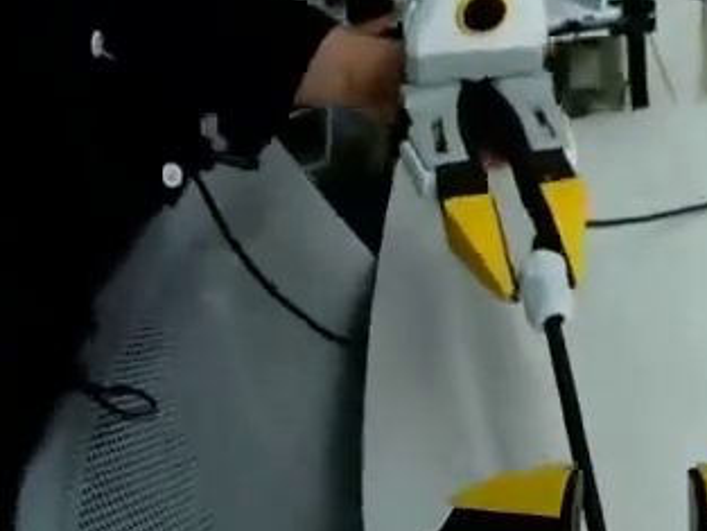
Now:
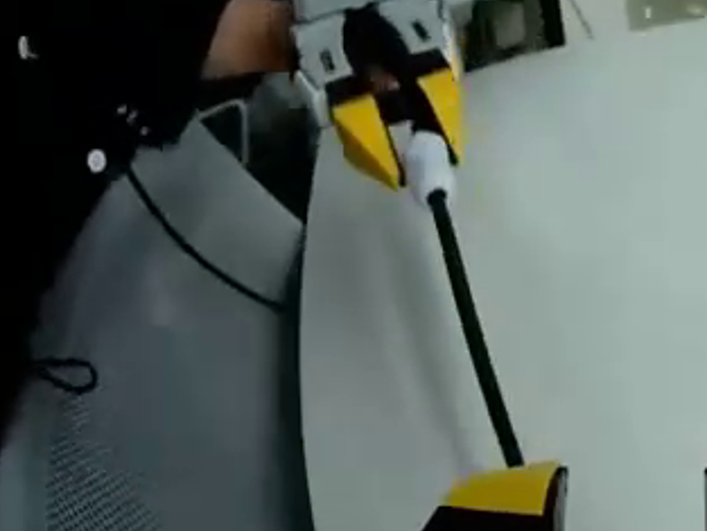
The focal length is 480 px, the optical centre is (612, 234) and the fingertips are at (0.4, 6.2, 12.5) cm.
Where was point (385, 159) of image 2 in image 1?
[497, 266]
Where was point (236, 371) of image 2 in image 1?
[294, 404]
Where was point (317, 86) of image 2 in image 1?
[426, 166]
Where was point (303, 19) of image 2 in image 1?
[416, 81]
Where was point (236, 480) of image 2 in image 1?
[286, 513]
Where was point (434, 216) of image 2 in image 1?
[548, 337]
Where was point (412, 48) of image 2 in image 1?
[534, 143]
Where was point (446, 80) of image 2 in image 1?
[569, 190]
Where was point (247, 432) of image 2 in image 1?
[300, 461]
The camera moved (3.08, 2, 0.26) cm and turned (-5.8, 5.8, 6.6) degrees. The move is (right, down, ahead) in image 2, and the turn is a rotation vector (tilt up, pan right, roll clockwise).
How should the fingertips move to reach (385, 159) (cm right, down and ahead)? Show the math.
Match in image 1: (497, 266)
Lens distortion: too large to triangulate
Depth by eye ~ 18.4 cm
Right of the camera ~ -9.6 cm
Down from the camera ~ -3.2 cm
Offset = (right, down, depth) - fingertips = (-9.6, -3.2, 18.4) - (0.4, 6.2, 12.5) = (-10.0, -9.4, 5.9) cm
Between the fingers? no
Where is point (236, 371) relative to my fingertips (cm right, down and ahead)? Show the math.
Match in image 1: (294, 404)
Lens distortion: too large to triangulate
Depth by eye ~ 22.7 cm
Right of the camera ~ -24.0 cm
Down from the camera ~ 8.8 cm
Offset = (right, down, depth) - fingertips = (-24.0, 8.8, 22.7) - (0.4, 6.2, 12.5) = (-24.4, 2.6, 10.2) cm
Between the fingers? no
